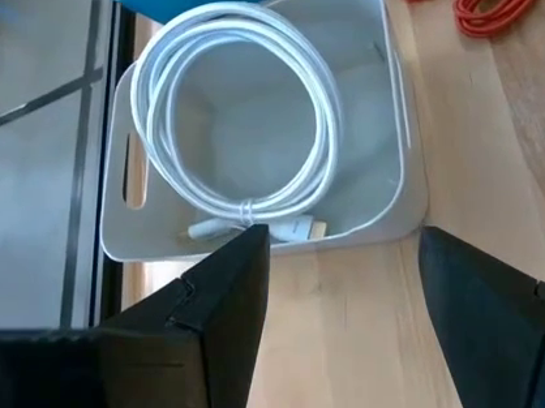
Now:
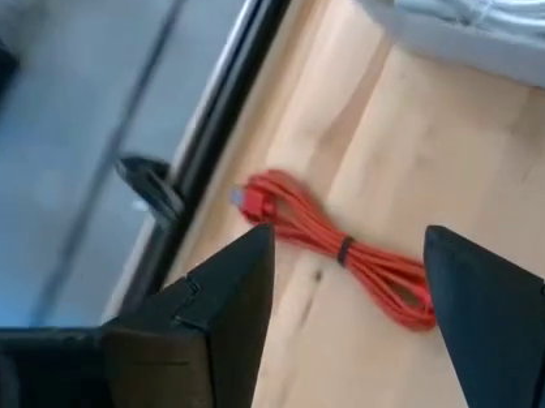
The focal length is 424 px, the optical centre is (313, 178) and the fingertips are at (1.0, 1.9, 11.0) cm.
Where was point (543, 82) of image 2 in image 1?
[317, 248]
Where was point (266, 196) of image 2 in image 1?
out of view
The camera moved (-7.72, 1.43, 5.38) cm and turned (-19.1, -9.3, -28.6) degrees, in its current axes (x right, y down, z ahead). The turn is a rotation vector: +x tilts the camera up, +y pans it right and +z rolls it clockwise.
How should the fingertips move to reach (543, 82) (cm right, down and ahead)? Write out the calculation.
Same point in image 1: (317, 248)
Lens distortion: small
Corrected for the turn = (317, 248) rotated by (19.1, 9.3, 28.6) degrees = (385, 121)
Parallax in x = 385 - 543 = -158 px
Pixels from centre = 385 - 313 = 72 px
Depth = (focal length * move right - pixels from centre * move ahead) / parallax = (424 * (-7.72) - 72 * 5.38) / (-158) = (-3273.28 - 387.36) / (-158) = -3660.64 / (-158) = 23.2 cm
Right of the camera = (x - centre x) * depth / focal length = (543 - 313) * 23.2 / 424 = 12.6 cm
Down from the camera = (y - centre y) * depth / focal length = (82 - 178) * 23.2 / 424 = -5.3 cm
Offset = (right, down, depth) - fingertips = (12.6, -5.3, 23.2) - (1.0, 1.9, 11.0) = (11.6, -7.2, 12.2) cm
Would closing now pinch that exact spot? no
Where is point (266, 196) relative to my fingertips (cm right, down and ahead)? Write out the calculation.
Same point in image 1: out of view, so can't triangulate
Depth by eye ≈ 30.1 cm
Right of the camera = (x - centre x) * depth / focal length = (266 - 313) * 30.1 / 424 = -3.3 cm
Down from the camera = (y - centre y) * depth / focal length = (196 - 178) * 30.1 / 424 = 1.3 cm
Offset = (right, down, depth) - fingertips = (-3.3, 1.3, 30.1) - (1.0, 1.9, 11.0) = (-4.3, -0.6, 19.1) cm
Would closing now pinch that exact spot? no
